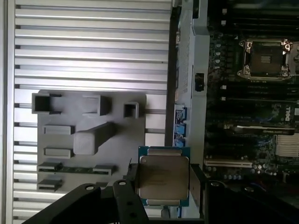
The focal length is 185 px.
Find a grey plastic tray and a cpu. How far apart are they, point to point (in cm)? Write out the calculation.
Grey plastic tray: at (116, 107), depth ≈ 37.0 cm
Cpu: at (163, 179), depth ≈ 15.8 cm
Offset in the image plane ≈ 10.5 cm
Depth offset = 37.0 − 15.8 = 21.2 cm
Total distance = √(offset in the image plane² + depth offset²) = √(10.5² + 21.2²) = 23.7 cm
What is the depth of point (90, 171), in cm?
36.1
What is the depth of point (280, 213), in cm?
8.5
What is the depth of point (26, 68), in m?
0.376
